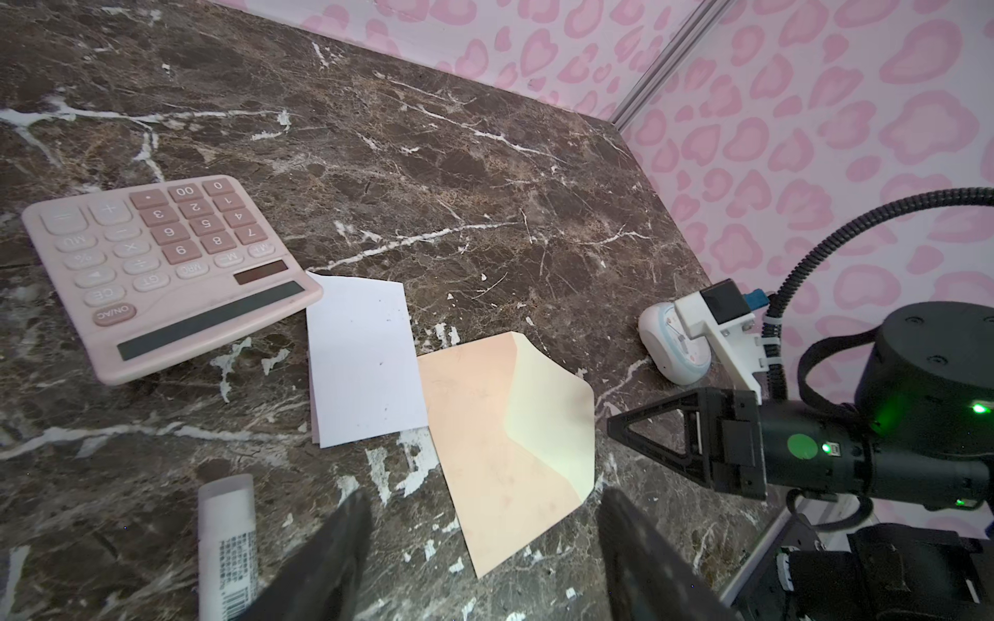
To touch the pink calculator, the robot must shift its gripper 0.203 m left, 0.010 m up and 0.151 m forward.
In this image, the white letter sits on the gripper's left.
The forward offset of the peach envelope from the gripper's fingertips along the tool axis is 0.142 m.
